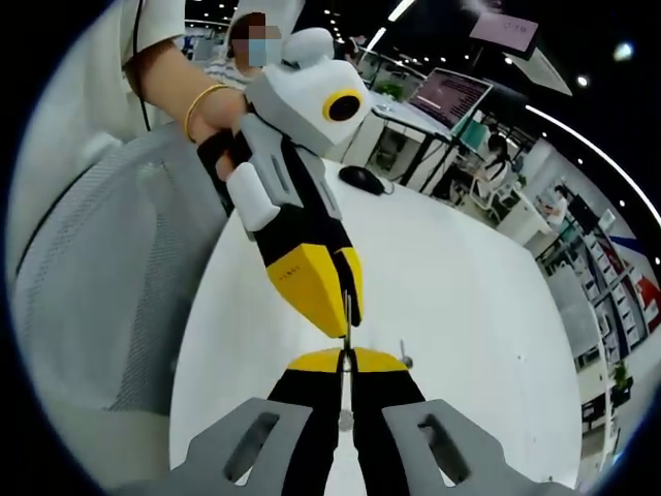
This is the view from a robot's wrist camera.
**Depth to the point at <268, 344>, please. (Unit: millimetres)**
About 208 millimeters.

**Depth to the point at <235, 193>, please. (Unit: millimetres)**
About 84 millimeters.

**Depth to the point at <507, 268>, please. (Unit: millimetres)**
About 543 millimeters.

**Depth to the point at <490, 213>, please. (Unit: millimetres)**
About 3106 millimeters.

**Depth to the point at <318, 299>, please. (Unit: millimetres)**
About 96 millimeters.

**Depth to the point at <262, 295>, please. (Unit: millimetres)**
About 242 millimeters.

